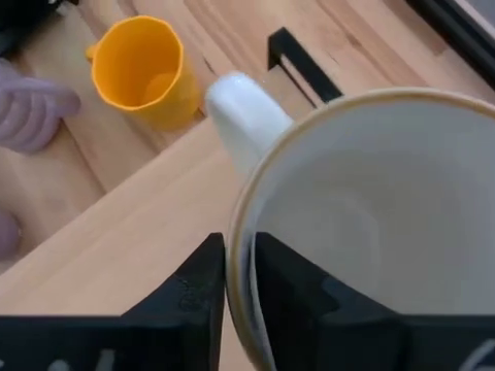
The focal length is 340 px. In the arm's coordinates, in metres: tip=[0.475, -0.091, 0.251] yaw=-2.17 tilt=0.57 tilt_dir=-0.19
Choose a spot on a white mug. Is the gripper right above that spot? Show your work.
White mug: pixel (378, 215)
Where the gripper would land: (243, 244)
Gap right in the image ≈ 0.046 m
Gap up in the image ≈ 0.011 m
Image right, in the arm's axes = (cos(yaw), sin(yaw)) = (cos(-2.17), sin(-2.17)) = (-0.564, -0.826)
Image up, in the arm's axes = (-sin(yaw), cos(yaw)) = (0.826, -0.564)
Move = gap right × image right + gap up × image up = 0.046 × (-0.564, -0.826) + 0.011 × (0.826, -0.564) = (-0.017, -0.044) m
Goal = tip + move = (0.475, -0.091) + (-0.017, -0.044) = (0.458, -0.135) m
Length of the move = √((-0.017)² + (-0.044)²) = 0.047 m
Lined up (within 0.02 m)? 0.047 ≥ 0.02, so no
